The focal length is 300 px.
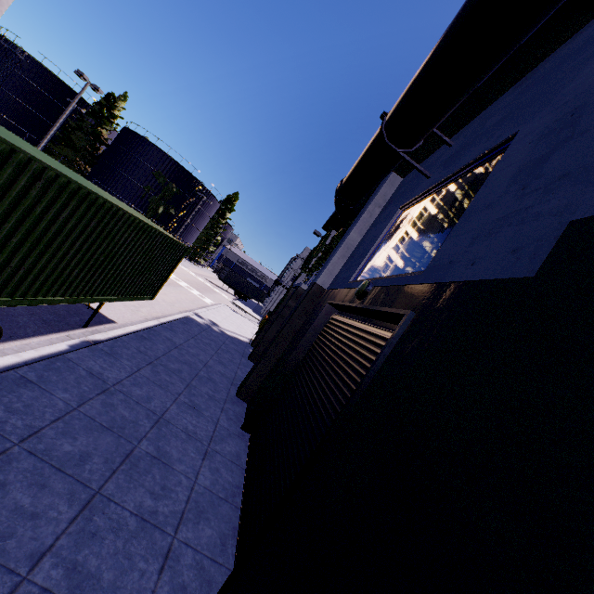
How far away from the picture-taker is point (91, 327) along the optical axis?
8.98 metres

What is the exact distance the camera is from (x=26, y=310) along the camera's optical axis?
7.59 metres

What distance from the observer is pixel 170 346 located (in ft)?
35.5

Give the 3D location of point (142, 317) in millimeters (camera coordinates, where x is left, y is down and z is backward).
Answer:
(6553, 885, -12594)

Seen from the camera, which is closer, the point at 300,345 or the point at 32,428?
the point at 32,428

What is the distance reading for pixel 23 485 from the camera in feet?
11.8

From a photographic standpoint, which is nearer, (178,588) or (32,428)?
(178,588)

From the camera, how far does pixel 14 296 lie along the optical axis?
496 cm

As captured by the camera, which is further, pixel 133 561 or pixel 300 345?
pixel 300 345

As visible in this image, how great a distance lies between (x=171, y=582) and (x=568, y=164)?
21.1 ft

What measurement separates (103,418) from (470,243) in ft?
21.8

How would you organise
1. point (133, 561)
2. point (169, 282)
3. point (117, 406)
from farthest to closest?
1. point (169, 282)
2. point (117, 406)
3. point (133, 561)

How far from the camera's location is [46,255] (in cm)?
504

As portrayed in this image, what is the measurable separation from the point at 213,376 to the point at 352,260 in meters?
6.46

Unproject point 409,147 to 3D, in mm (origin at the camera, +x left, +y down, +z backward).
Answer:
(-2732, -3631, -7195)

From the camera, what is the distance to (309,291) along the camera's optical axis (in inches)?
421

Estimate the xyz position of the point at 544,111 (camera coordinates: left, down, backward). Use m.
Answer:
(-3.39, -2.54, -4.07)

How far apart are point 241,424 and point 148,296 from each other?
553cm

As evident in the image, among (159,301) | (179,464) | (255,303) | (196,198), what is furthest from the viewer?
(255,303)

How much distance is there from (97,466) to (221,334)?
13.5 meters

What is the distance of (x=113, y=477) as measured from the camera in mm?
4492

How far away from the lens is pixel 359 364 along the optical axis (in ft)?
16.2

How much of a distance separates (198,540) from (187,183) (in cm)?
4948
